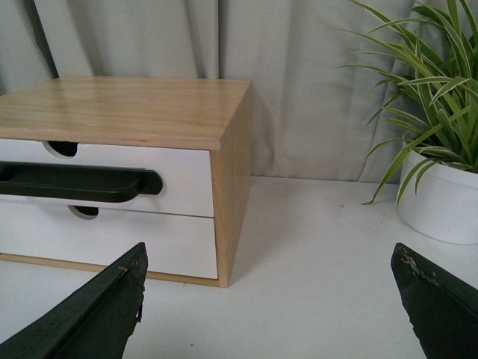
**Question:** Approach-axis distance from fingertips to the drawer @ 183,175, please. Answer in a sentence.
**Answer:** The fingertips would come level with the drawer @ 183,175 after a forward move of 7.5 in.

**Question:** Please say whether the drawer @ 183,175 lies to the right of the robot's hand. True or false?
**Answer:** false

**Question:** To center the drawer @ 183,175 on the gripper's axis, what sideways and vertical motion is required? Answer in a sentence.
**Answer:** The alignment correction needed for the drawer @ 183,175 in the end effector's frame is 2.6 in left and 3.0 in down.

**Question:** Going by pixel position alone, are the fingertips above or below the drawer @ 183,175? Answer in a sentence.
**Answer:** In the frame, the fingertips are below the drawer @ 183,175.

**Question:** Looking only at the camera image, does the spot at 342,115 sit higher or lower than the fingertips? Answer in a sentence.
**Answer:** In the camera image, the spot at 342,115 appears higher than the fingertips.

